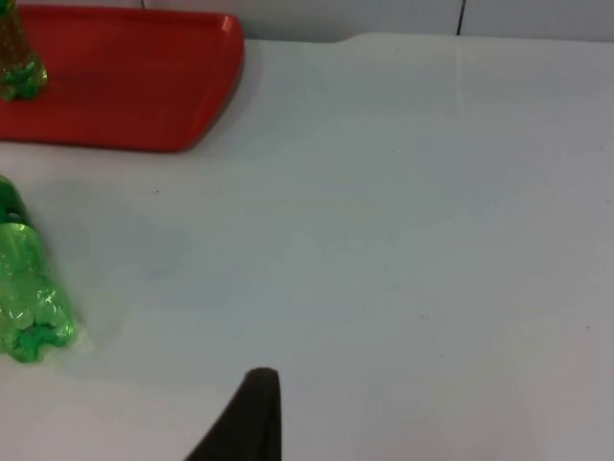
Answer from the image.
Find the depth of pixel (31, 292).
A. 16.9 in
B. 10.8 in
A
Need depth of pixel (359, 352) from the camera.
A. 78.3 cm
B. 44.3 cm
B
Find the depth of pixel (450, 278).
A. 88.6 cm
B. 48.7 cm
B
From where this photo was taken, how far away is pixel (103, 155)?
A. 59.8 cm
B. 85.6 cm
A
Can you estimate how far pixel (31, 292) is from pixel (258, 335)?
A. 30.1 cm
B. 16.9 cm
B
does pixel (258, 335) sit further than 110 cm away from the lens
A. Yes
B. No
B
